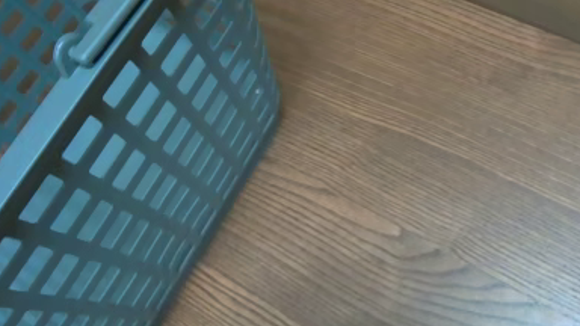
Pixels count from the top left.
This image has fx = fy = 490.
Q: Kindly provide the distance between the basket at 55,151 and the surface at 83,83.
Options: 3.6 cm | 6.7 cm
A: 3.6 cm
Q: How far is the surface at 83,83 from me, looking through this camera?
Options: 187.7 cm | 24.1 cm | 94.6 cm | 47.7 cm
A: 24.1 cm
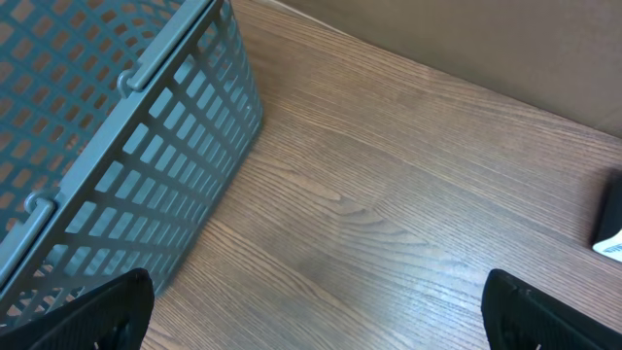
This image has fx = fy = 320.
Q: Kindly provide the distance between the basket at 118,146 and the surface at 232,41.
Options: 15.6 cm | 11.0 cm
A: 15.6 cm
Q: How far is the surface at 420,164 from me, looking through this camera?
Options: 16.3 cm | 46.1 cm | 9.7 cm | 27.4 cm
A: 46.1 cm
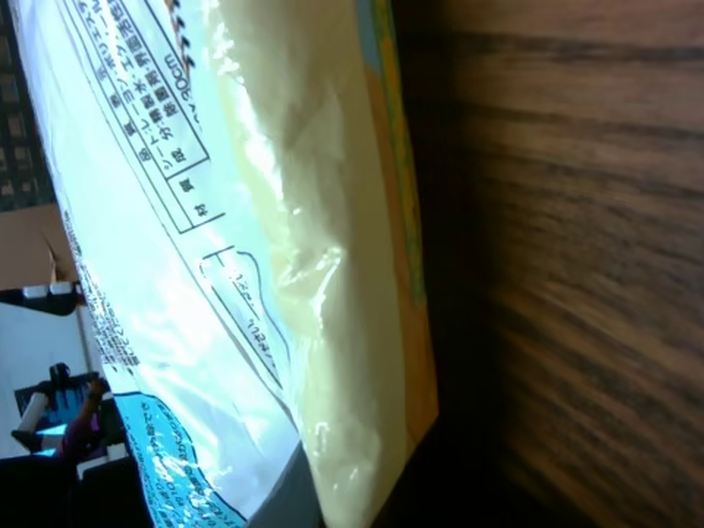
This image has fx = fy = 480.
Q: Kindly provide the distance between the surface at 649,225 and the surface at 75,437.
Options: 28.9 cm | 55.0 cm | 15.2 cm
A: 55.0 cm
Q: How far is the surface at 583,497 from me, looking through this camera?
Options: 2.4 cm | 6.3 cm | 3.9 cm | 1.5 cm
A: 6.3 cm
